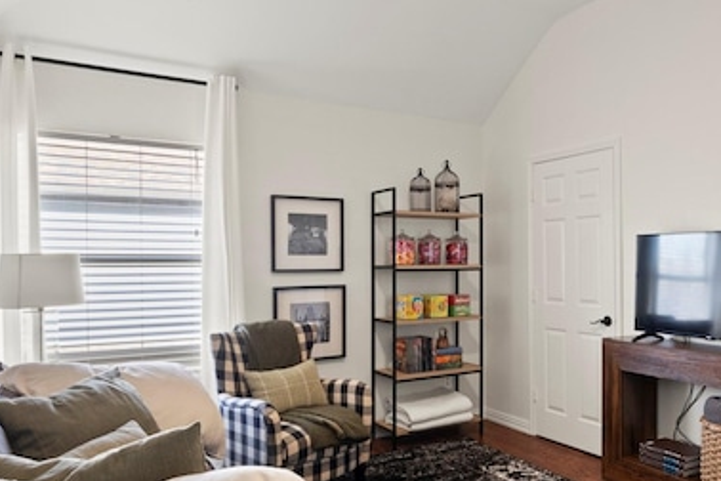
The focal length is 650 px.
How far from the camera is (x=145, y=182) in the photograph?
14.0 ft

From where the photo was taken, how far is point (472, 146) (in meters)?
5.32

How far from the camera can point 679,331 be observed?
130 inches

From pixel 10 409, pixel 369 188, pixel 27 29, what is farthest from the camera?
pixel 369 188

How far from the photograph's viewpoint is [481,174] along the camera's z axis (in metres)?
5.35

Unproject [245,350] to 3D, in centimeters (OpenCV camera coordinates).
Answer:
(-66, 65, 386)

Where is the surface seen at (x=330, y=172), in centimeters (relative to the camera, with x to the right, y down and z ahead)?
(-20, -48, 481)

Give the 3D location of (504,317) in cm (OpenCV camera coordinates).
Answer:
(115, 62, 506)

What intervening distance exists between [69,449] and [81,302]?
151 centimetres

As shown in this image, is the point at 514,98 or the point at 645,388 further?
the point at 514,98

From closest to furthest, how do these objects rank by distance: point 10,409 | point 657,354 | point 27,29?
1. point 10,409
2. point 657,354
3. point 27,29

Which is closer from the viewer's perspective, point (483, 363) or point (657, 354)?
point (657, 354)

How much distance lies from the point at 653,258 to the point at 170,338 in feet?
9.82

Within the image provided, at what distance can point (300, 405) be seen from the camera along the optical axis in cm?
375

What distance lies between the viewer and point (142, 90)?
4.27m

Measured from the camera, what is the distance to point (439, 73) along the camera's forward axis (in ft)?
15.8

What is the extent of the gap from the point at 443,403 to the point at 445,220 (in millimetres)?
1467

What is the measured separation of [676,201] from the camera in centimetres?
362

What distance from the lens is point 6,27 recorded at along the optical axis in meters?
3.77

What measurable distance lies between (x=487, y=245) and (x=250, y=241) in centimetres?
191

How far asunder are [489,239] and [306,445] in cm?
256

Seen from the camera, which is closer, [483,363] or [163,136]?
[163,136]

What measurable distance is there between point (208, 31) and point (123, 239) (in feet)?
4.47
